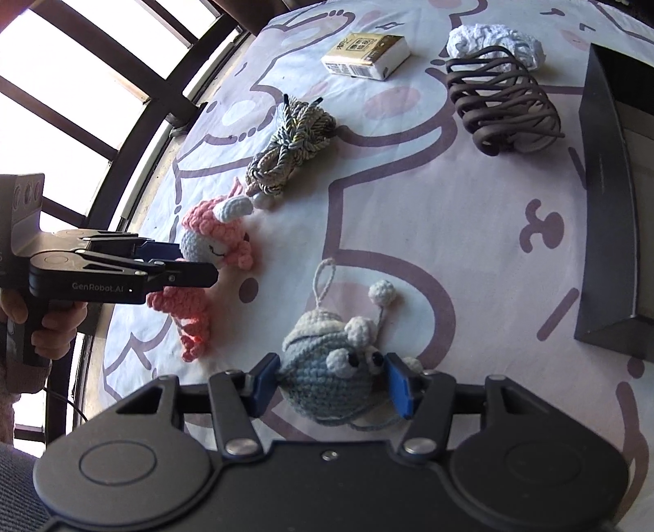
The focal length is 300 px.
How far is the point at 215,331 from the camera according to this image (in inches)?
9.25

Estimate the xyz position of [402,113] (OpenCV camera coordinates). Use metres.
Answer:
(0.055, -0.137, 0.213)

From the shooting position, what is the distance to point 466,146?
18.2 cm

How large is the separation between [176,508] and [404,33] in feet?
1.292

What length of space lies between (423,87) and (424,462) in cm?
26.6

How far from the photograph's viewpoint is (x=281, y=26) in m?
0.375

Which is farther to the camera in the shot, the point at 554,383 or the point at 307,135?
the point at 307,135

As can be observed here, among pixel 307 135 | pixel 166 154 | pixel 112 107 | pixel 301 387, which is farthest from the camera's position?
pixel 166 154

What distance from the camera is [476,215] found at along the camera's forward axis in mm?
168

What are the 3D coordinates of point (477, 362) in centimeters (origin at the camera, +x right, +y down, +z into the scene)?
(7.8, 4.2, 14.8)

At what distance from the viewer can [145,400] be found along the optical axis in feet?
0.239

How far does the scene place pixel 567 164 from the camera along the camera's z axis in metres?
0.146

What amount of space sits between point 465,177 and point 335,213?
0.094 metres

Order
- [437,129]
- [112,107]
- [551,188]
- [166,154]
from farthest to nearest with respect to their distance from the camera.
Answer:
[166,154] → [112,107] → [437,129] → [551,188]

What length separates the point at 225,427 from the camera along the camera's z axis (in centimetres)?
6.3

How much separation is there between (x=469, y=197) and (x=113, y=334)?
1.415 ft

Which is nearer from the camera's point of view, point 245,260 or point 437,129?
point 437,129

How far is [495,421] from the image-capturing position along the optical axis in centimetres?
6.2

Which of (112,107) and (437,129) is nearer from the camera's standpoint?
(437,129)

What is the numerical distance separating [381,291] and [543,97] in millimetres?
157

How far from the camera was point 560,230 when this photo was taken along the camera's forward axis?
0.466 ft

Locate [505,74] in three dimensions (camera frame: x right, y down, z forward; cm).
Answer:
(11.0, -13.3, 13.6)

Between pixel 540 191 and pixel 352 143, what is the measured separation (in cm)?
14.5
